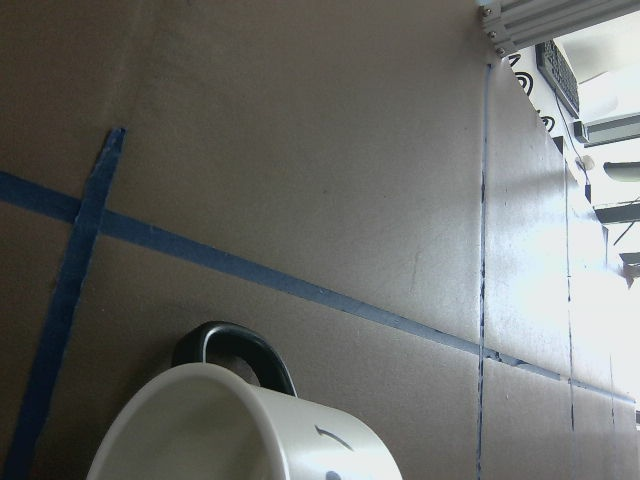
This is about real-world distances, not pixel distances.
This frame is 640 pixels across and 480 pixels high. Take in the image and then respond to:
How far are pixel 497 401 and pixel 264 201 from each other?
37.3 cm

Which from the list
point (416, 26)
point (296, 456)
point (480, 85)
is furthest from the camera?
point (480, 85)

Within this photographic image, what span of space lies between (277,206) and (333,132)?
0.257 ft

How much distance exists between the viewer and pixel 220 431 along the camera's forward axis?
17.9cm

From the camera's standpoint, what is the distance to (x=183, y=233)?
20.8 cm

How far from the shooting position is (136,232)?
191 mm

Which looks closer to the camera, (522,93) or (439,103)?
(439,103)

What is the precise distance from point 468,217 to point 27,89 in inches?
15.78

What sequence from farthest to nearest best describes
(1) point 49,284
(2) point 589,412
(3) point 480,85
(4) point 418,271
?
(2) point 589,412, (3) point 480,85, (4) point 418,271, (1) point 49,284

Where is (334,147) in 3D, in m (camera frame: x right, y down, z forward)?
(0.009, -0.062, 0.305)

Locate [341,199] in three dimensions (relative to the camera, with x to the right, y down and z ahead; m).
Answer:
(0.014, -0.028, 0.305)

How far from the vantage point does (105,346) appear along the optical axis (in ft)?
0.58

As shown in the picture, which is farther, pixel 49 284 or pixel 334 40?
pixel 334 40

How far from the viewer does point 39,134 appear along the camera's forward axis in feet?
0.55

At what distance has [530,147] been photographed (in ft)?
2.27

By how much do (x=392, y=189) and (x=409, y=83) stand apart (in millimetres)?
106

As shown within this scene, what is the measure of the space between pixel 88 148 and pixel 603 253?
1.23 meters

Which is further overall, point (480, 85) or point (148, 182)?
point (480, 85)

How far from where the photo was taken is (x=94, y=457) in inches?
6.54

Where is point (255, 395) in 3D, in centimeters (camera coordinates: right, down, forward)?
(-2.0, 4.6, 14.0)

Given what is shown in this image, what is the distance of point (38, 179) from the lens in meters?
0.16

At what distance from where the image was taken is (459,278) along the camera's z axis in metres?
0.44

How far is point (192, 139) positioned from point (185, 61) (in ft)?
0.12
